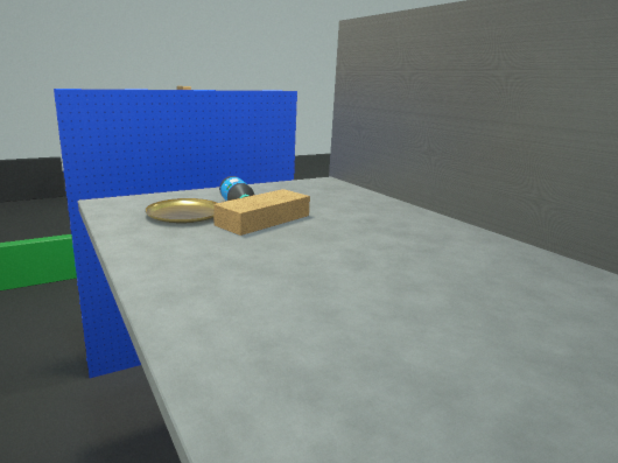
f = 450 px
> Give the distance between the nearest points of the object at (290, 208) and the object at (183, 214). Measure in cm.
around 1.9 cm
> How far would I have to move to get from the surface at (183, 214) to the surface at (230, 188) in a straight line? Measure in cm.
around 13.0 cm
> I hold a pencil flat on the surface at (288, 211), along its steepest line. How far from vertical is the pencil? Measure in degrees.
around 0 degrees
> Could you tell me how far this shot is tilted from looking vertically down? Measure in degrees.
around 71 degrees
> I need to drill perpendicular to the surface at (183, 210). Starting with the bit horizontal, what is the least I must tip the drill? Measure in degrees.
around 90 degrees
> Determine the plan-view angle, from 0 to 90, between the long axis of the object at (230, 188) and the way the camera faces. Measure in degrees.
around 25 degrees
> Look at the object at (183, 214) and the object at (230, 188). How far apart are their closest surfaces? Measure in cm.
around 1.9 cm
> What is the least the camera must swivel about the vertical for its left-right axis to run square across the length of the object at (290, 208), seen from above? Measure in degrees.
around 40 degrees
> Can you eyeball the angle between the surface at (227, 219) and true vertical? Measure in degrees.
around 0 degrees
